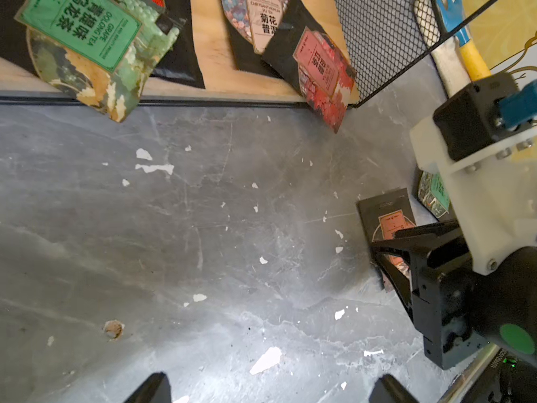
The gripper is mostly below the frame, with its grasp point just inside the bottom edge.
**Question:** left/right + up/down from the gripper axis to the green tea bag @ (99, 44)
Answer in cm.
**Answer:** left: 9 / up: 11

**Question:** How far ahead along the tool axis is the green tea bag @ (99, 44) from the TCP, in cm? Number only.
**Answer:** 11

